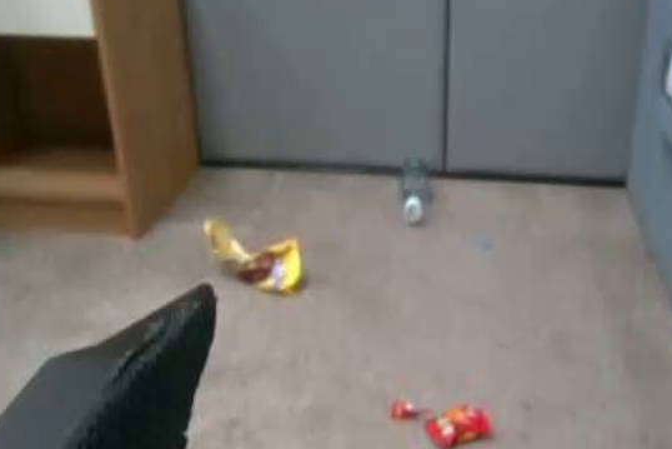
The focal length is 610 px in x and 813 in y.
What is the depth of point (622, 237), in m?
1.199
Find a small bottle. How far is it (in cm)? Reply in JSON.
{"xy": [415, 175], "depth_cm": 136.4}
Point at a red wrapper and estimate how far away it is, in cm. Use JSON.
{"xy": [461, 425], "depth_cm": 76.4}
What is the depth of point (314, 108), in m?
1.412
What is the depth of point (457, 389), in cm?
83.9
